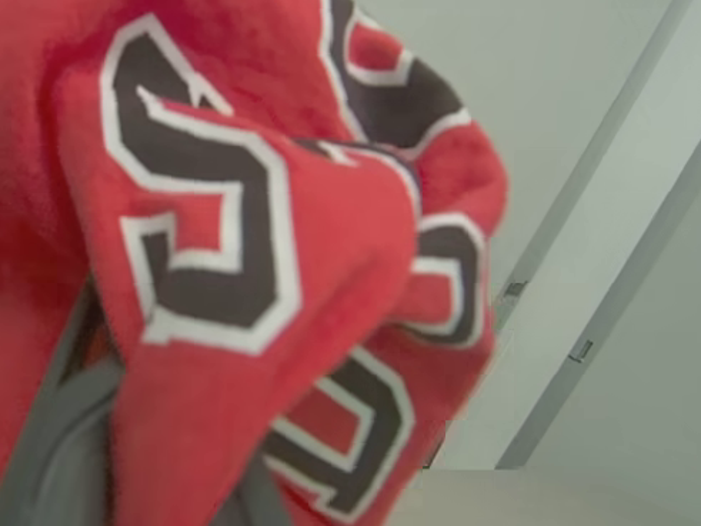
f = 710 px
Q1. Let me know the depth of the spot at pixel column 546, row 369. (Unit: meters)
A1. 1.106

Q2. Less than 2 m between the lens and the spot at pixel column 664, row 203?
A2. Yes

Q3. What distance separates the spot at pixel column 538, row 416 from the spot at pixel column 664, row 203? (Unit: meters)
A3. 0.327

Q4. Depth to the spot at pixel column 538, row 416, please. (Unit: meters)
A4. 1.087

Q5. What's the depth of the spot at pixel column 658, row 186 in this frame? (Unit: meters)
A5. 1.040

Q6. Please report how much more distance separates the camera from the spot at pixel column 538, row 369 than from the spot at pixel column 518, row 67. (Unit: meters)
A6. 0.160

